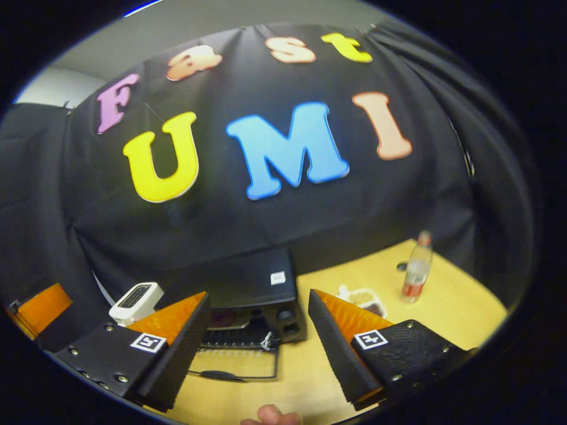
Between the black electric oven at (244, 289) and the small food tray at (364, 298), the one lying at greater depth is the small food tray.
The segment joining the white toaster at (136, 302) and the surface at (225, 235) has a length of 15.6 inches.
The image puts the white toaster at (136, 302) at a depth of 14.9 inches.
